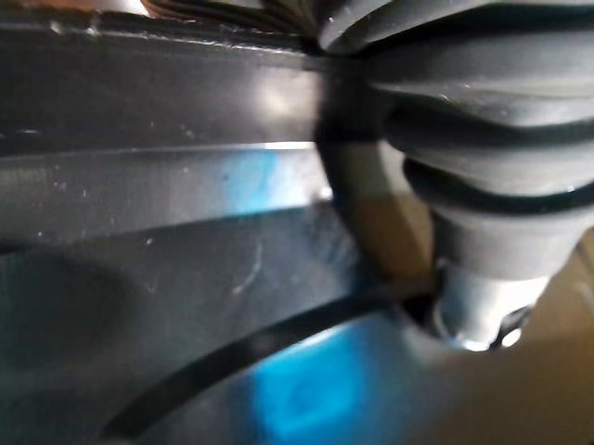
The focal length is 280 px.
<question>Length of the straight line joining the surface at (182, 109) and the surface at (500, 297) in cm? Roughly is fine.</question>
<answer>11 centimetres</answer>
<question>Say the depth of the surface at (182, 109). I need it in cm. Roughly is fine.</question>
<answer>9 centimetres</answer>
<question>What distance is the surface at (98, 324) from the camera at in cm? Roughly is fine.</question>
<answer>8 centimetres</answer>
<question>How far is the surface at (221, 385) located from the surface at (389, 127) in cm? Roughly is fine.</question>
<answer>9 centimetres</answer>
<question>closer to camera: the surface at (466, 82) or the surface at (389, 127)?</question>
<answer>the surface at (466, 82)</answer>
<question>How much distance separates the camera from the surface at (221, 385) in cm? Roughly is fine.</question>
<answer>8 centimetres</answer>
